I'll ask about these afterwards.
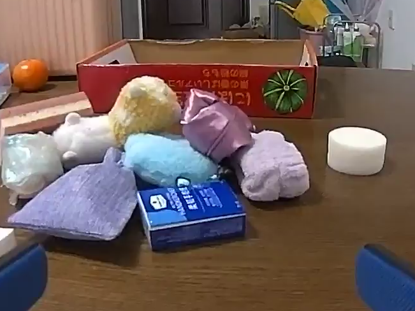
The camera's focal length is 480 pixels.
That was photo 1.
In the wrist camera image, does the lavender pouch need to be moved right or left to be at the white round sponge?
right
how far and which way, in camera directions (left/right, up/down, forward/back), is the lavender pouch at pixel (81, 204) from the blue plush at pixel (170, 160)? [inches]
2.4 in to the left, 1.2 in down, 2.6 in back
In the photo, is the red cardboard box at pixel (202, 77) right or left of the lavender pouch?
right
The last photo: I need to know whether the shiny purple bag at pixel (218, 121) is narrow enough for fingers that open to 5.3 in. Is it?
yes
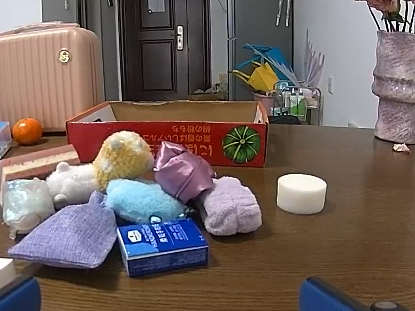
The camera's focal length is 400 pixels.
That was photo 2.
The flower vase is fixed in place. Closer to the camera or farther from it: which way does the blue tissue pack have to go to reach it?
farther
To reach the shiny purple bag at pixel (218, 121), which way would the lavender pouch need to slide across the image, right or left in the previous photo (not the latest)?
right
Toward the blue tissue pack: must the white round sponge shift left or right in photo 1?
left
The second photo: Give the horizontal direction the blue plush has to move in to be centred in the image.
right
